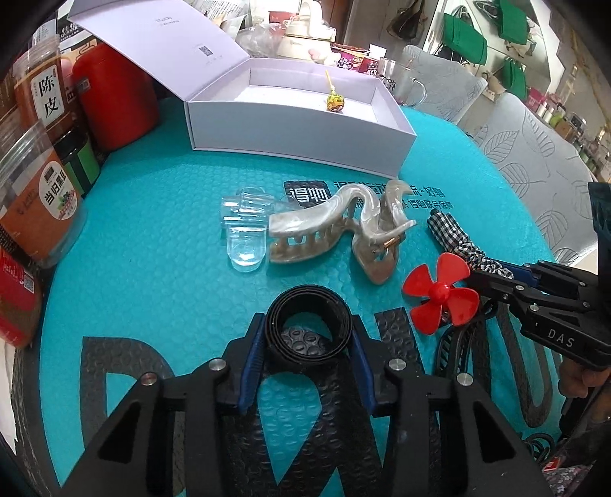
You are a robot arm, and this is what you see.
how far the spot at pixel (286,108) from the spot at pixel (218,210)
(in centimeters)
11 cm
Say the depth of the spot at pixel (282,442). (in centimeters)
9 cm
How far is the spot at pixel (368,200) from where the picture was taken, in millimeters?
146 mm
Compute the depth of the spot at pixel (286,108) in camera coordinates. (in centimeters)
17 cm
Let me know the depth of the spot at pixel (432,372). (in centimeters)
12 cm
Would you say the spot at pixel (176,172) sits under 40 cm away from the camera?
yes
